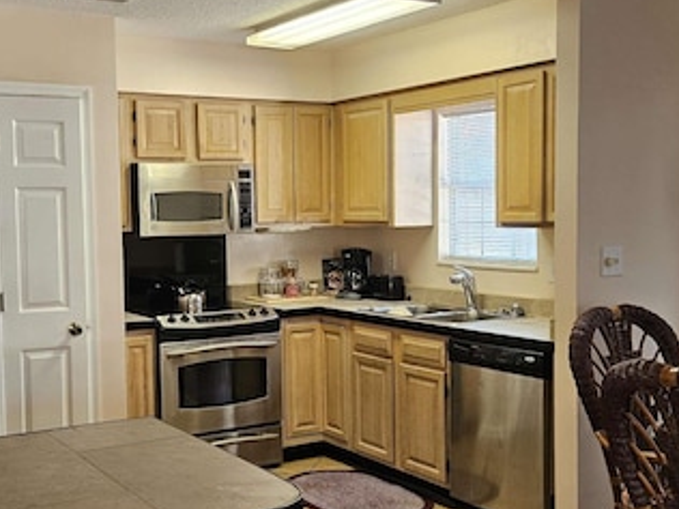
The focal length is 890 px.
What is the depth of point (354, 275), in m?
5.676
